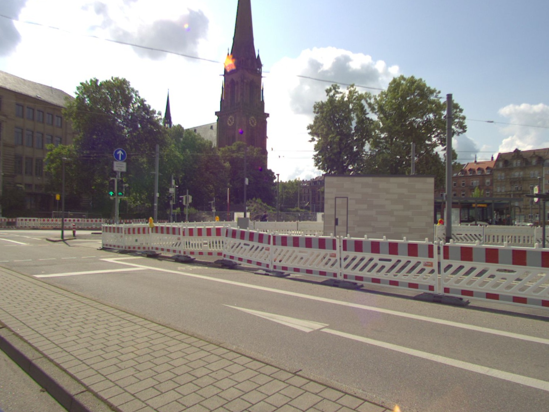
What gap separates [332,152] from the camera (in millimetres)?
58987

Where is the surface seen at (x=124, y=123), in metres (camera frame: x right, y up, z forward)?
(-20.65, 11.01, 52.72)

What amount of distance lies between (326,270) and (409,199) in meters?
3.74

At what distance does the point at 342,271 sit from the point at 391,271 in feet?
5.03

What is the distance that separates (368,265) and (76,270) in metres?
8.83

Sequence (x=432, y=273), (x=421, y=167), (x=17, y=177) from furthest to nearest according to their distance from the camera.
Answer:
1. (x=17, y=177)
2. (x=421, y=167)
3. (x=432, y=273)

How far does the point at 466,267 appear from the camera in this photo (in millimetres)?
13164

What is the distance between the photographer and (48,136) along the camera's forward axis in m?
65.7

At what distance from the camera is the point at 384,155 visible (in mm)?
49214

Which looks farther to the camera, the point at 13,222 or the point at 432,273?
the point at 13,222

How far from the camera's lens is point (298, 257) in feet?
50.7

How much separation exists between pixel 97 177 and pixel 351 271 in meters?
46.6

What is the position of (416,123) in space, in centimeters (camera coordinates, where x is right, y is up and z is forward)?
(2055, 1155, 5473)

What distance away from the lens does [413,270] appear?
1190 cm

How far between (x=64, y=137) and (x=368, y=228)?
6979 centimetres

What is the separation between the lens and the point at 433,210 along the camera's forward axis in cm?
1261

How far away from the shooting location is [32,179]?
62.7m

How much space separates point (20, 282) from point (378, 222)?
1008cm

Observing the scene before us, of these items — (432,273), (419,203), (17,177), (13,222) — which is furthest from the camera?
(17,177)

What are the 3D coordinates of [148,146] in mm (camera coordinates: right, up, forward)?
(-19128, 8805, 58315)

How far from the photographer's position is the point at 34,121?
62909mm

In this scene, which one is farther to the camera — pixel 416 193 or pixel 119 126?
pixel 119 126

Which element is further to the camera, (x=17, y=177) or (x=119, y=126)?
(x=17, y=177)
